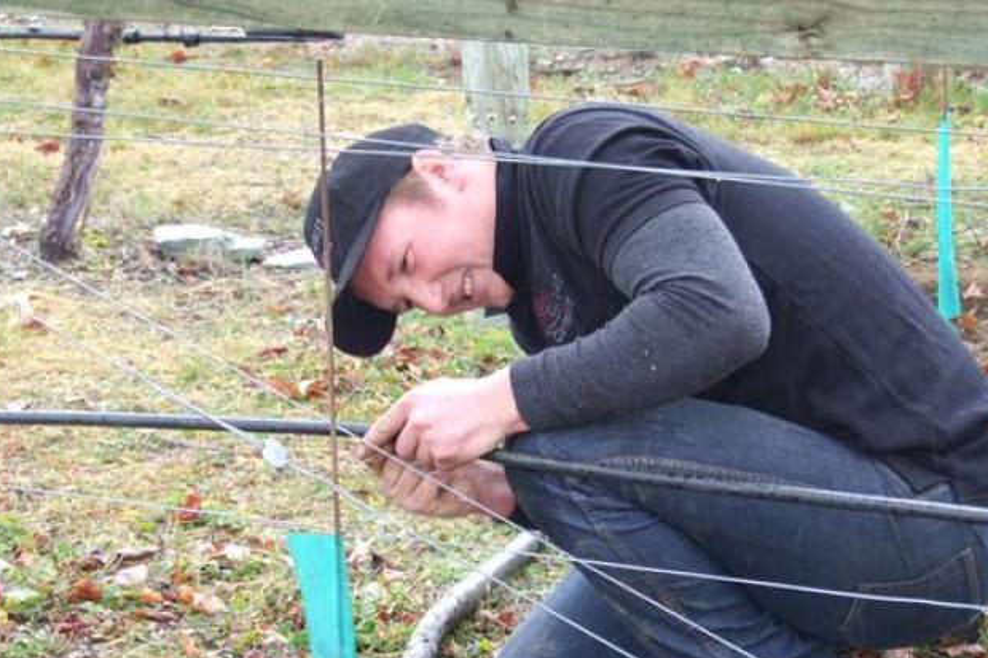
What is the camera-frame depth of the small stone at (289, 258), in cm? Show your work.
Opposite edges: (261, 264), (316, 260)
Actual size parallel to the image plane ≈ 20.8 cm
Size in pixels = sqrt((316 - 261)^2 + (264 - 260)^2) = 55 px
Focal length ≈ 1990 px
Distance from the camera = focal length * actual size / size in pixels = 1990 * 20.8 / 55 = 752.6 cm
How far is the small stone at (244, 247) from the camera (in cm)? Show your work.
Opposite edges: (224, 248), (269, 251)
Actual size parallel to the image plane ≈ 17.0 cm
Size in pixels = sqrt((269 - 224)^2 + (251 - 248)^2) = 45 px
Distance from the camera = focal length * actual size / size in pixels = 1990 * 17.0 / 45 = 751.8 cm
